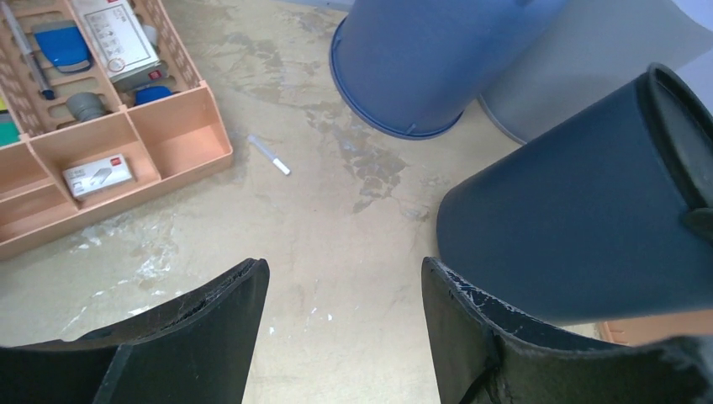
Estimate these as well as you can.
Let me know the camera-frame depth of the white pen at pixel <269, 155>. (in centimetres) around 47.6 centimetres
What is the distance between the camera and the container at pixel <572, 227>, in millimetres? around 325 millimetres
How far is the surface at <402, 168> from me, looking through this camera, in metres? around 0.543 metres
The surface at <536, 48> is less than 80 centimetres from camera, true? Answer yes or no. yes
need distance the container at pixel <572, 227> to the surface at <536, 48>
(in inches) around 13.1 inches
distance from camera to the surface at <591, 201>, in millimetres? around 308 millimetres
